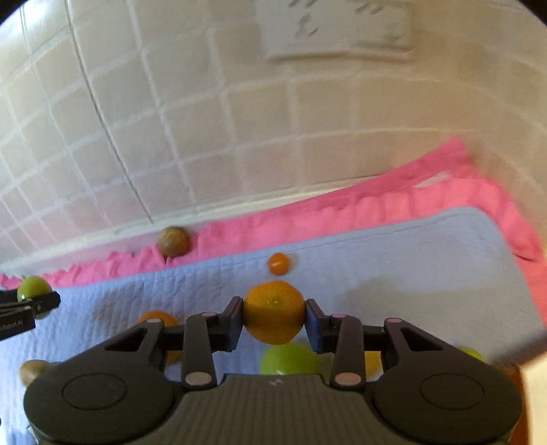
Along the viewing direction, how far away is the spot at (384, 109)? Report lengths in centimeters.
Around 25.9cm.
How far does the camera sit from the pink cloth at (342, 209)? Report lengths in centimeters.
Estimated at 31.2cm.
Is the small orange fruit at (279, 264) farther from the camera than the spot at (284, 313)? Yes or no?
Yes.
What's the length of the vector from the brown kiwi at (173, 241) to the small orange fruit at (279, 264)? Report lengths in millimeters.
142mm
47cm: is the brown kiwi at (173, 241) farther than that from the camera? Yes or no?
No.
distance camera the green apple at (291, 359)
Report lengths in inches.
The depth is 7.1in.
